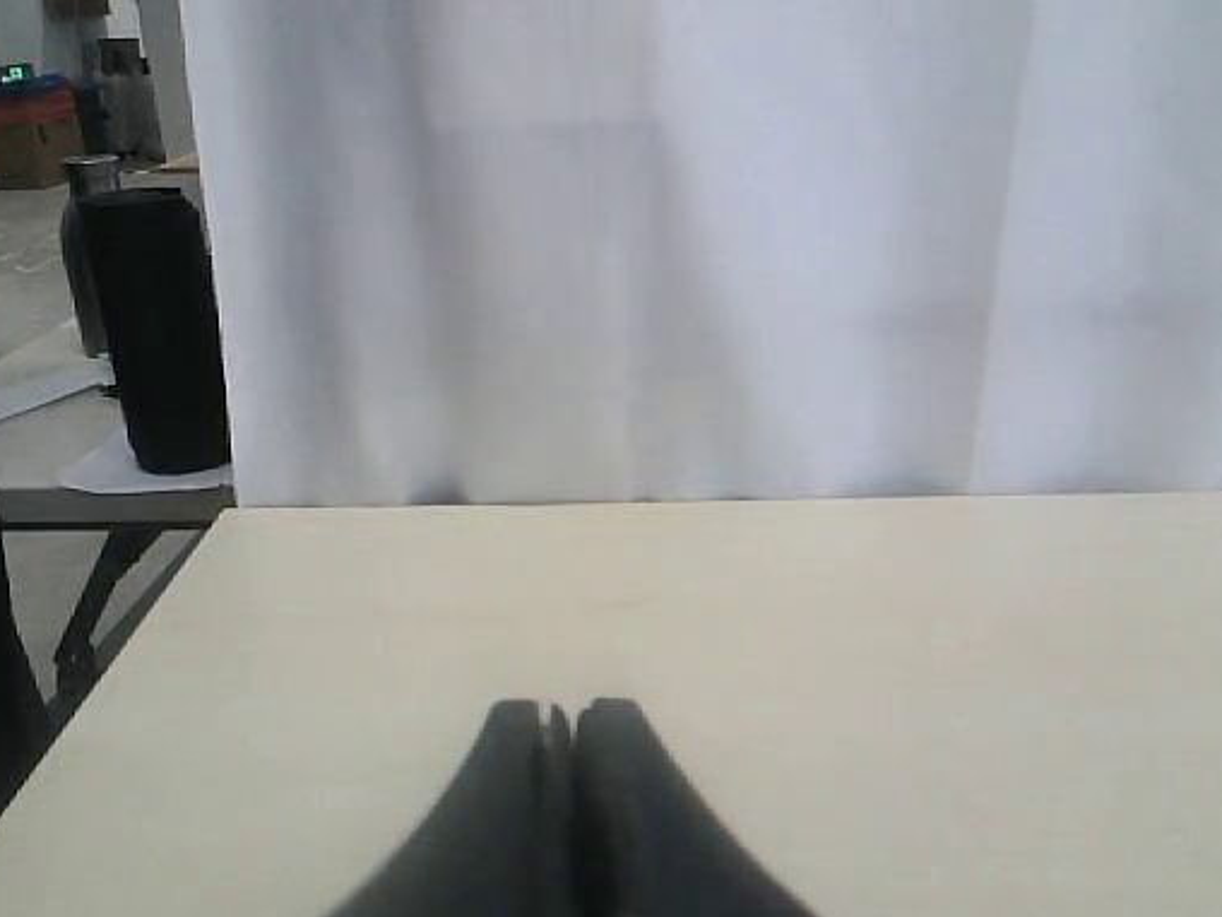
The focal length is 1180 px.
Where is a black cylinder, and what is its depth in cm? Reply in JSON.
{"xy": [143, 234], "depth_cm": 66.4}
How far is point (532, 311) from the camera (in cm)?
63.0
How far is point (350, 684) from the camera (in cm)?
52.9
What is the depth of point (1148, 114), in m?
0.585
